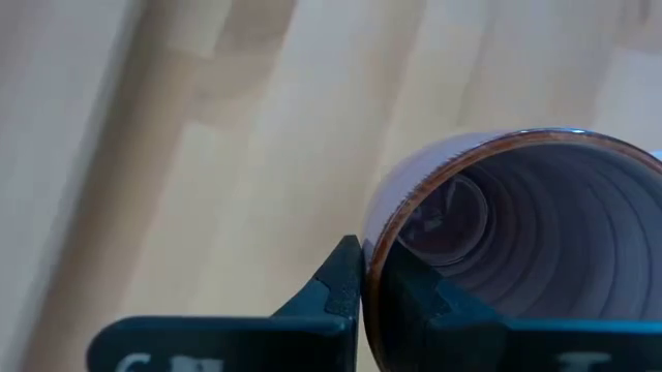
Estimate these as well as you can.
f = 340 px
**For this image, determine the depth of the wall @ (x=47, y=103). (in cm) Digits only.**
20.2

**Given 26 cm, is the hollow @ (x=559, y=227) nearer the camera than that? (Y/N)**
Y.

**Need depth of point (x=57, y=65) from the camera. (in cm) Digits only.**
20.4

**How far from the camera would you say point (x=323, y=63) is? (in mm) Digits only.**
250

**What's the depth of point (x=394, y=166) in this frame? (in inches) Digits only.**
9.4

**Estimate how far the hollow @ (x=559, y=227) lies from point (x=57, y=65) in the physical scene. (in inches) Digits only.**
11.1

